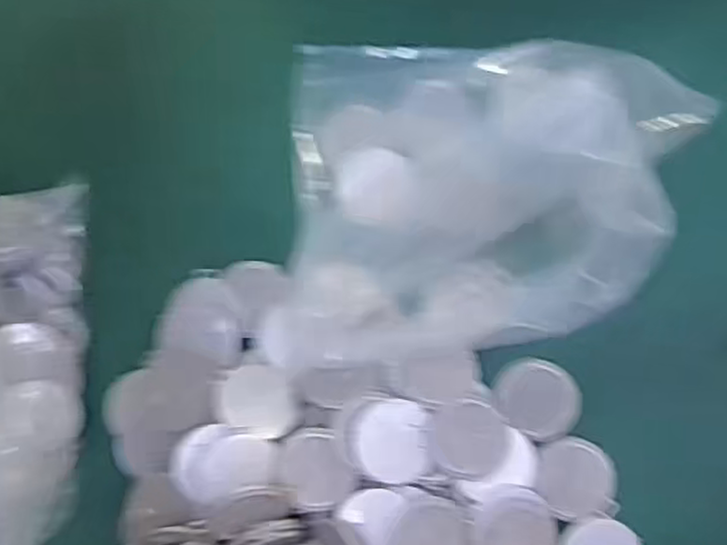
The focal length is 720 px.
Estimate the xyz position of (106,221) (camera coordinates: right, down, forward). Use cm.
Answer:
(-14.1, -2.5, 42.9)

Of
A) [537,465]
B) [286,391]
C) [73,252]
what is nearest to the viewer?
[537,465]

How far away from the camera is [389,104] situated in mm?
392

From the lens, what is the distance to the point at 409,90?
39.5cm

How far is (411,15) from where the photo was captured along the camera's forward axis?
0.456 meters

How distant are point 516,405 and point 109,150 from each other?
270 mm

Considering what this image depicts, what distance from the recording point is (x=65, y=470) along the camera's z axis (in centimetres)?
39.8

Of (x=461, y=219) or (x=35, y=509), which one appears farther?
(x=35, y=509)

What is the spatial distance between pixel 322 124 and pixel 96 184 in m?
0.138

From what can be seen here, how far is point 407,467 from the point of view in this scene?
1.105 ft

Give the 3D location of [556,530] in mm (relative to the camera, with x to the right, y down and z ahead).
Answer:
(94, 126, 327)

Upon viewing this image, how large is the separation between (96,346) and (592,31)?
32.7cm

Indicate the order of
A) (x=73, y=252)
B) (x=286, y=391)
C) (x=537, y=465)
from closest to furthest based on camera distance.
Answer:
(x=537, y=465)
(x=286, y=391)
(x=73, y=252)

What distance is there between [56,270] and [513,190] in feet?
0.822

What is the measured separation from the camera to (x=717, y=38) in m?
0.370

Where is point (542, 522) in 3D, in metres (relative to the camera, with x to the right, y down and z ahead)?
(0.087, 0.121, 0.328)

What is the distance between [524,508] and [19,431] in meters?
0.262

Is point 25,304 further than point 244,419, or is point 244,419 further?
point 25,304

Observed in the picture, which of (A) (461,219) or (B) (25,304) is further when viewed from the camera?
(B) (25,304)

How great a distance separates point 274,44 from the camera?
1.487 feet

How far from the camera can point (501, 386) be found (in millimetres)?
356

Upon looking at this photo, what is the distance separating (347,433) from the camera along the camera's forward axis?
1.112 ft

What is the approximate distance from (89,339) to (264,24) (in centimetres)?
20.6
